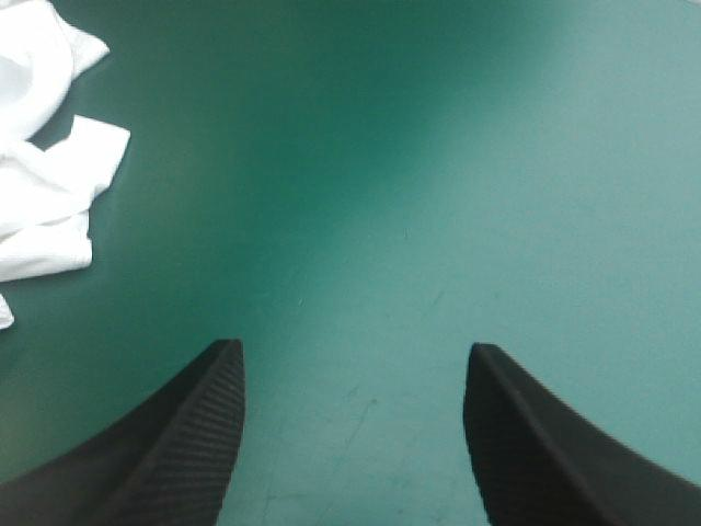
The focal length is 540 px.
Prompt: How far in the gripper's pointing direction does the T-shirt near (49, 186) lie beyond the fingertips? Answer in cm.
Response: 25.4 centimeters from the fingertips.

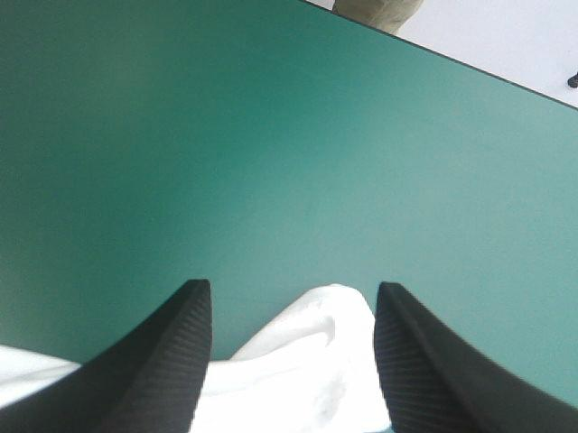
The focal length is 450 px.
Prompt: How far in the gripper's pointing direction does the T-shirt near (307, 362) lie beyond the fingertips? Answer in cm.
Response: 11.4 centimeters from the fingertips.

